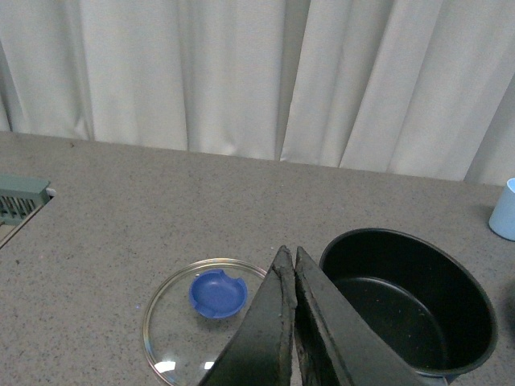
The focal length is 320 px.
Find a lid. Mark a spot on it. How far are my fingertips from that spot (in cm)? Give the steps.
Where the fingertips would meet: at (289, 256), depth ≈ 10.2 cm
Lid: at (185, 342), depth ≈ 33.9 cm
Ahead = object depth − fingertip depth = 33.9 − 10.2 = 23.7 cm
Right of the fingertips ≈ -8.6 cm
Down from the fingertips ≈ 13.4 cm
Straight-line distance = √(ahead² + right² + down²) = √(23.7² + (-8.6)² + 13.4²) = 28.6 cm
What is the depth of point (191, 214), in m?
0.513
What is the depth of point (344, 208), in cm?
56.1
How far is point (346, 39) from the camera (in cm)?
53.2
